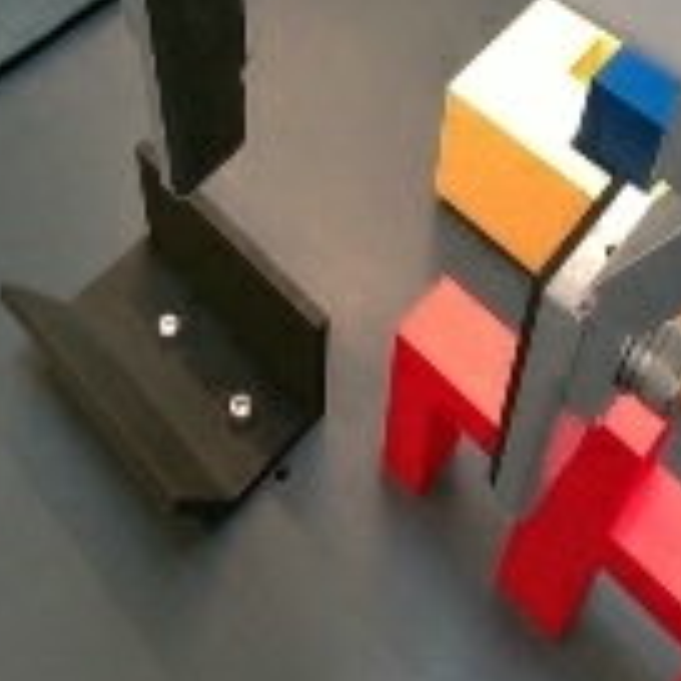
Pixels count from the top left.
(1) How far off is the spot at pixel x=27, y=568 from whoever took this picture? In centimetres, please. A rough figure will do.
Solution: In this image, the depth of the spot at pixel x=27, y=568 is roughly 31 cm.
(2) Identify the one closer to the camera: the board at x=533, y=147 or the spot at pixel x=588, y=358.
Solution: Of the spot at pixel x=588, y=358 and the board at x=533, y=147, the one nearer the lens is the spot at pixel x=588, y=358.
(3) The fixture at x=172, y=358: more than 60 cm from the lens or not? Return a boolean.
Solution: False
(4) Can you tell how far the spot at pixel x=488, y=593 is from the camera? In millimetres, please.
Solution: The estimated depth of the spot at pixel x=488, y=593 from the camera is 317 mm.
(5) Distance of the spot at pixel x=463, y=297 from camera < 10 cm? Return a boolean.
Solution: False
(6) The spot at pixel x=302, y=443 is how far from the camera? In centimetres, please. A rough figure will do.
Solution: The depth of the spot at pixel x=302, y=443 is 35 cm.
